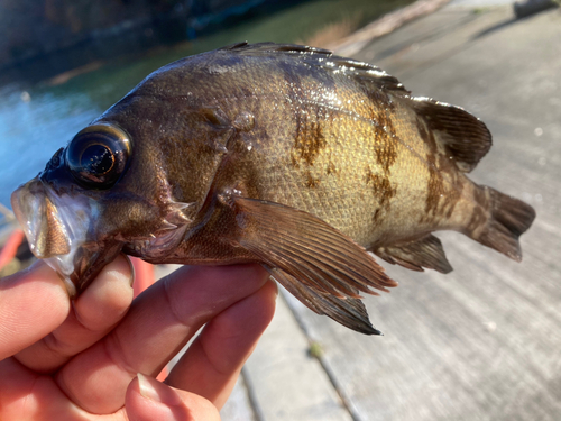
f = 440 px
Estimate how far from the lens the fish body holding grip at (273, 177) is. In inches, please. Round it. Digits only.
5

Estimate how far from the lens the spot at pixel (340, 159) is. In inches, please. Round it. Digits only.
6

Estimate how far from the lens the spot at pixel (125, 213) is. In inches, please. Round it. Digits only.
5

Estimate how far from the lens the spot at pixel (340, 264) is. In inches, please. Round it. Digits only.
5

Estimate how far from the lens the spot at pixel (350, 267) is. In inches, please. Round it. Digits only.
5

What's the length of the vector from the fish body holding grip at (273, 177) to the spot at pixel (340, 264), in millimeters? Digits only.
34

